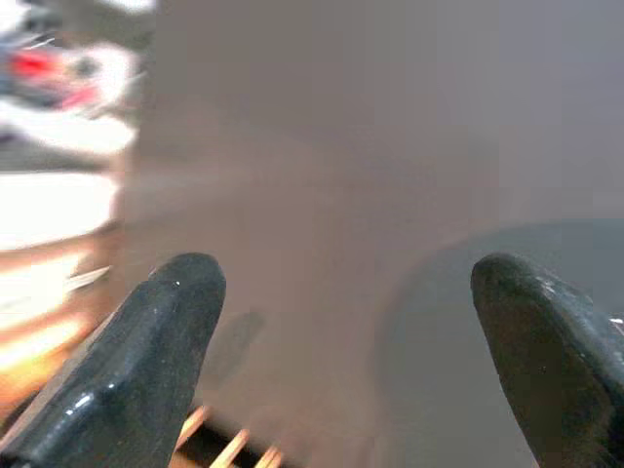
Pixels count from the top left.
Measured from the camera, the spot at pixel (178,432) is 0.076m away.
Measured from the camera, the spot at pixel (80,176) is 0.355m away.
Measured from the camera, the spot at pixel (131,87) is 0.306m away.
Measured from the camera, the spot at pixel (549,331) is 0.069m away.
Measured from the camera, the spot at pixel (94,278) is 0.378m away.
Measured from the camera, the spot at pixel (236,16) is 0.260m away.
